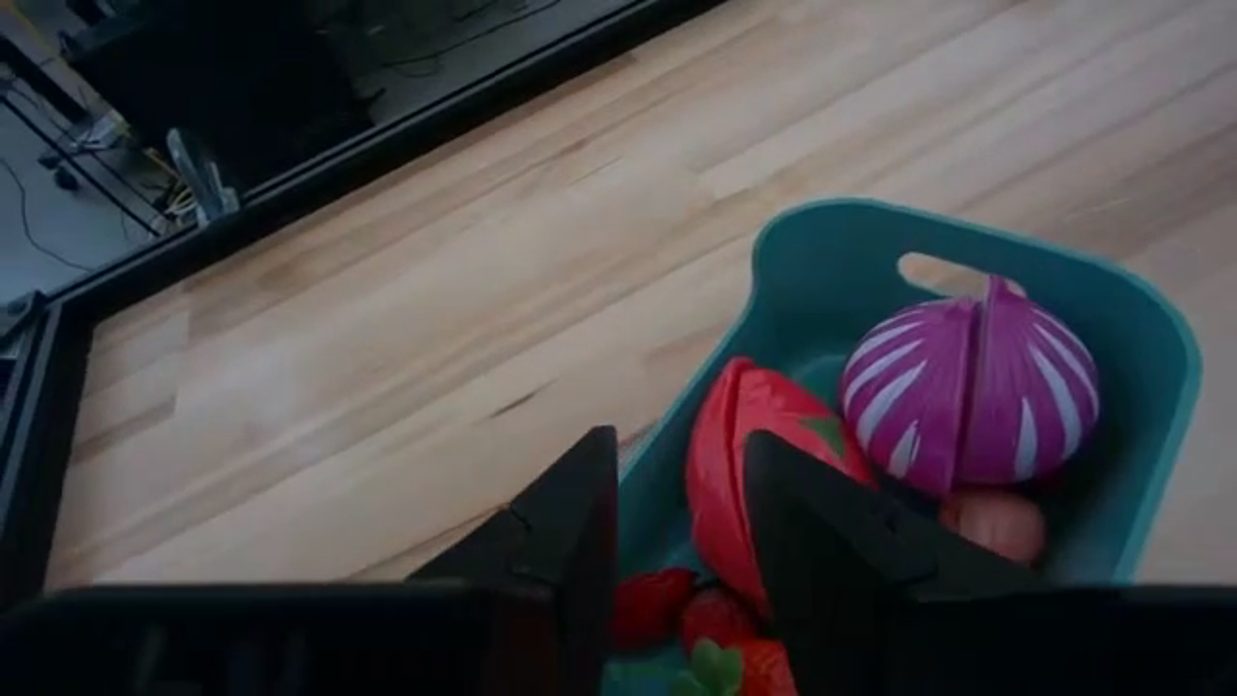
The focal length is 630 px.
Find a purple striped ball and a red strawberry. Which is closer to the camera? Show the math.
Purple striped ball: pixel (969, 376), depth ~ 13.9 cm
Red strawberry: pixel (654, 592), depth ~ 16.0 cm
Compare the depths: 13.9 < 16.0
Closer: purple striped ball
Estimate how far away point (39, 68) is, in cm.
261.9
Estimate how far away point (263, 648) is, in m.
0.036
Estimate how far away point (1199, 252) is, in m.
0.199
